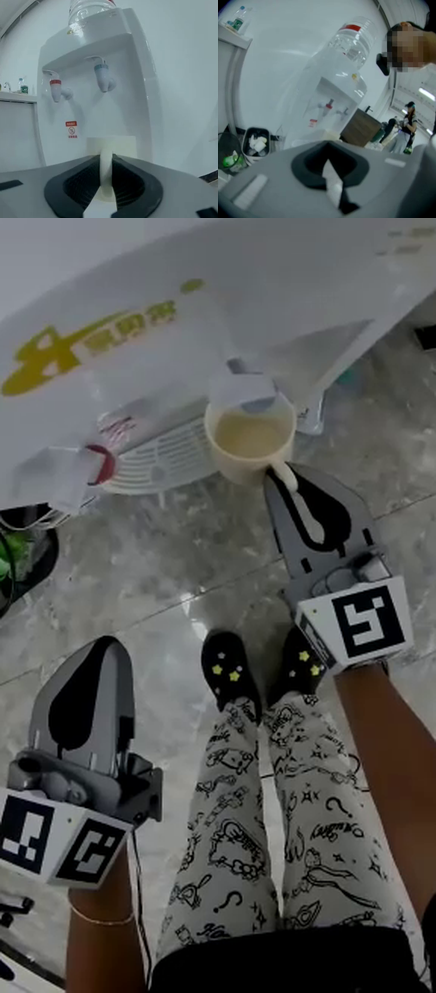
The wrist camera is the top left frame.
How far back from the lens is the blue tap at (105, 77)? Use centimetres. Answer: About 15.3 centimetres.
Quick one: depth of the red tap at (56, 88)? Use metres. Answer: About 0.178 metres.
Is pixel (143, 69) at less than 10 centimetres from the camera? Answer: No.
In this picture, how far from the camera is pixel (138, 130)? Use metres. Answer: About 0.173 metres.
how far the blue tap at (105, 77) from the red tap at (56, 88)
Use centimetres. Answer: About 10.9 centimetres.
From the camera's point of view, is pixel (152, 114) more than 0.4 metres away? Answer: No.
